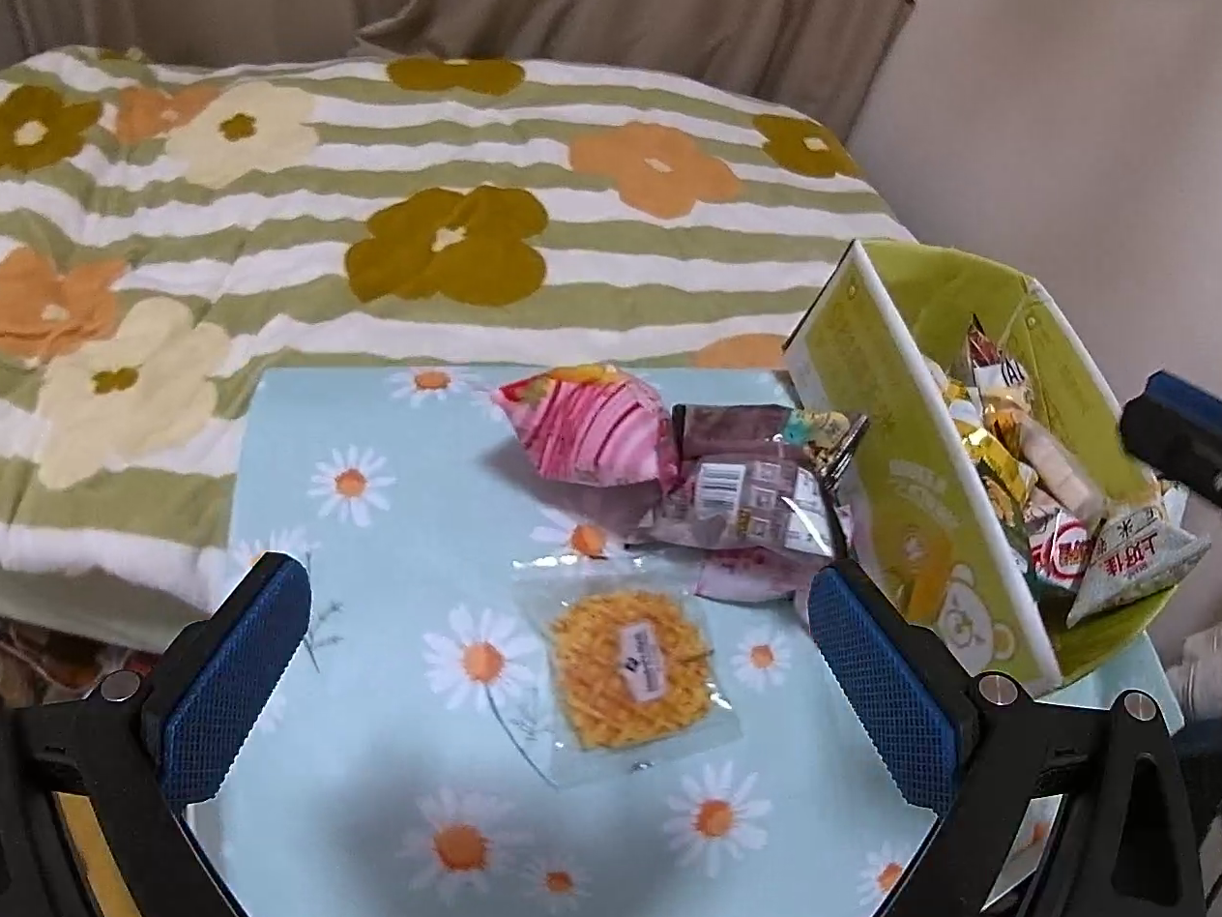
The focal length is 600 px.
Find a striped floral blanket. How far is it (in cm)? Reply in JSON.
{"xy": [113, 238], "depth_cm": 67.0}
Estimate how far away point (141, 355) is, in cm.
54.1
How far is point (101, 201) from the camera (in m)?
0.705
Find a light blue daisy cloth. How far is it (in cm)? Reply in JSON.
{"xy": [628, 863], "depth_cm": 23.1}
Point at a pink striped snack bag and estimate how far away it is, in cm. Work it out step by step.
Pixel: (591, 426)
Opposite edges: (509, 419), (671, 430)
Apparent size = sqrt((671 - 509)^2 + (430 - 419)^2) = 162 px
True size ≈ 8.5 cm
Depth = focal length * true size / apparent size = 600 * 8.5 / 162 = 31.5 cm
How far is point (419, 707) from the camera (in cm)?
26.8
